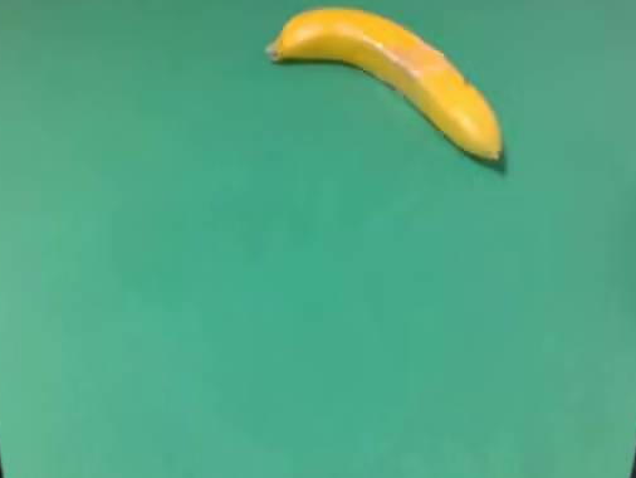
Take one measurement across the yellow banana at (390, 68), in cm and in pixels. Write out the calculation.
Actual size ~ 16.8 cm
Endpoints: (290, 20), (498, 120)
Size in pixels = sqrt((498 - 290)**2 + (120 - 20)**2) = 231 px
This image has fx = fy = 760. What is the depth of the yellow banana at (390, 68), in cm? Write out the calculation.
Depth = focal length * actual size / size in pixels = 760 * 16.8 / 231 = 55.3 cm
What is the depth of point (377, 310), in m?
0.444
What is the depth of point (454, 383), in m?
0.419
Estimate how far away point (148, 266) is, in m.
0.454
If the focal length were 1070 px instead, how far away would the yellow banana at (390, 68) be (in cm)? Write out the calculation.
Depth = focal length * actual size / size in pixels = 1070 * 16.8 / 231 = 77.8 cm
